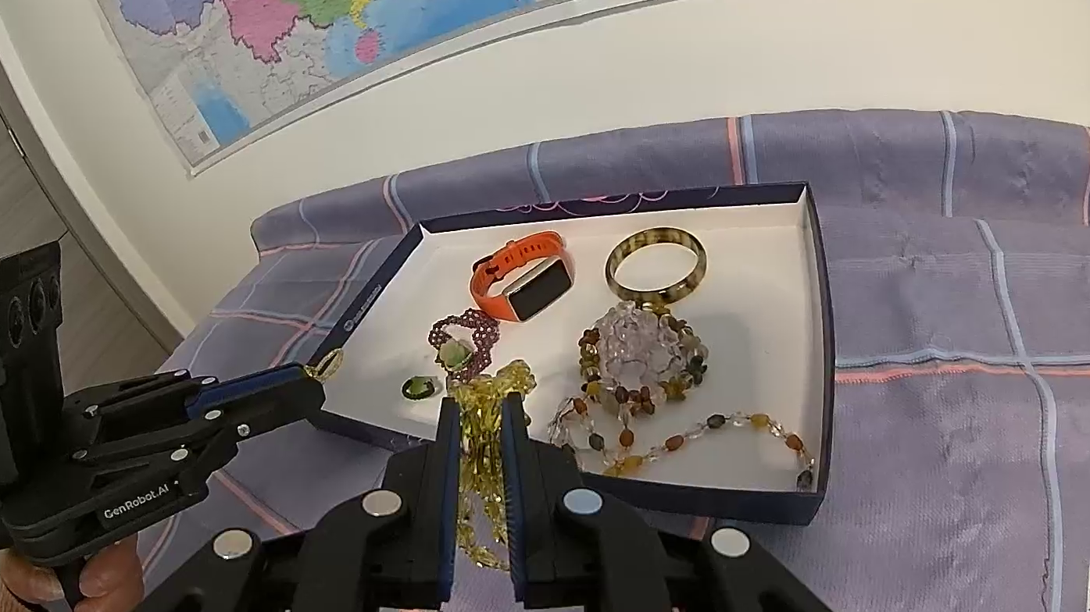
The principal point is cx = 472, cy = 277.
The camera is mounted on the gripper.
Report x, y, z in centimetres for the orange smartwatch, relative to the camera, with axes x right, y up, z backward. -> [4.1, 0.6, -28.4]
